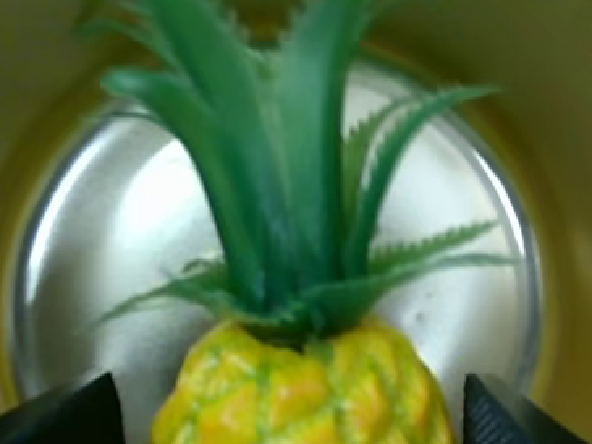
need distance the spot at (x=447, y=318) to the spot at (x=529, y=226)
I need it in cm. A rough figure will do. Roughly 3 cm.
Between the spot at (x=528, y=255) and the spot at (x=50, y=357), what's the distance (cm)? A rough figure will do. Roughly 11 cm.
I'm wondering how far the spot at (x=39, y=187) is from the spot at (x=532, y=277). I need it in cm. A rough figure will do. Roughly 12 cm.
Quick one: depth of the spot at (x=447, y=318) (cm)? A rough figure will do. Roughly 15 cm.
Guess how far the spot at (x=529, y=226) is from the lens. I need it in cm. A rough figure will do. Roughly 14 cm.
